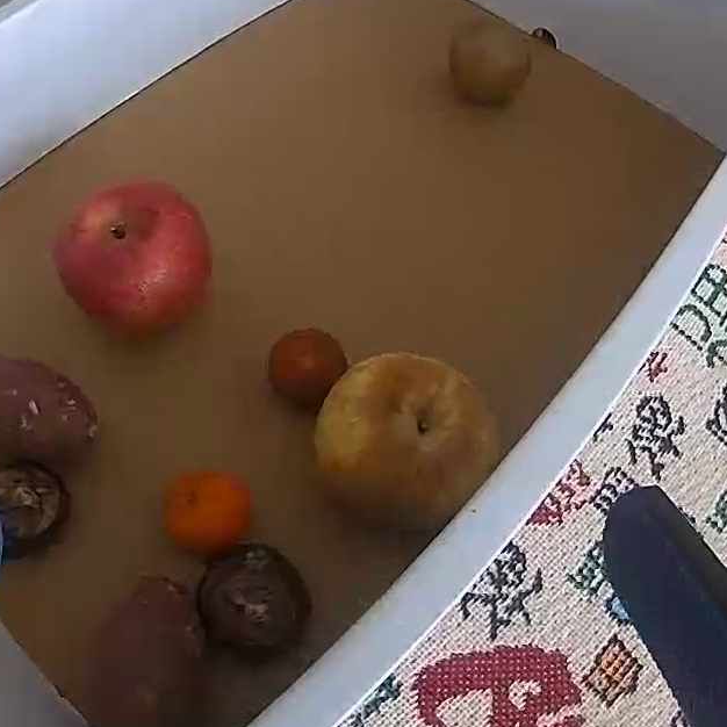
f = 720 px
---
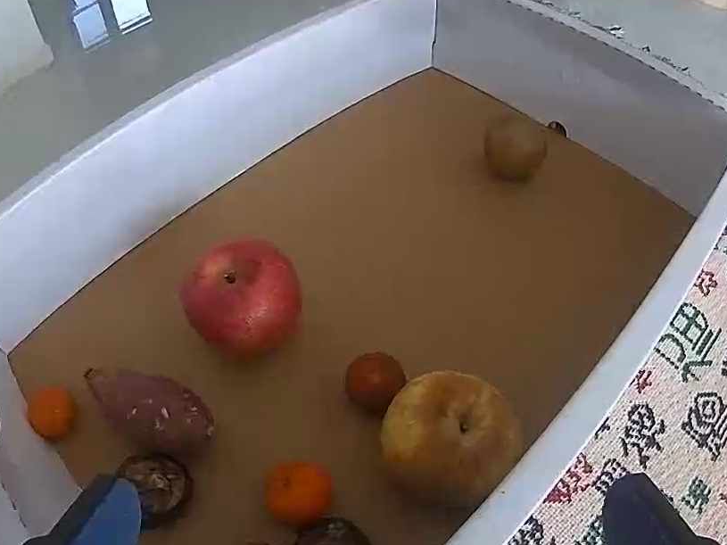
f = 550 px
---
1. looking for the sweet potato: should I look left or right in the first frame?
left
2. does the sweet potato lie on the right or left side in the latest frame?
left
